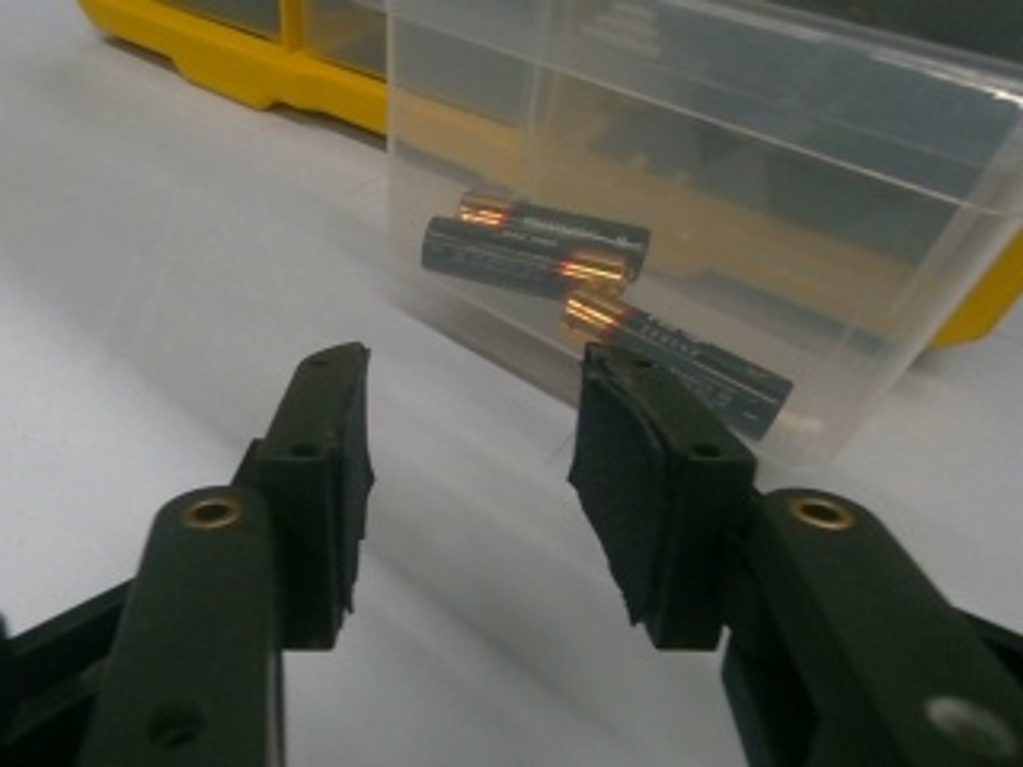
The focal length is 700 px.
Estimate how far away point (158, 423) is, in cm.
17.2
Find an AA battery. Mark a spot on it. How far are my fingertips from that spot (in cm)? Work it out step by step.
Where the fingertips would meet: pixel (472, 423), depth ≈ 11.2 cm
AA battery: pixel (740, 391), depth ≈ 13.7 cm
Forward = object depth - fingertip depth = 13.7 - 11.2 = 2.5 cm
Right of the fingertips ≈ 5.5 cm
Down from the fingertips ≈ -0.5 cm
Straight-line distance = √(forward² + right² + down²) = √(2.5² + 5.5² + (-0.5)²) = 6.1 cm
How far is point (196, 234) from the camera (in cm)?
23.1
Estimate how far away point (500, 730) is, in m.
0.12
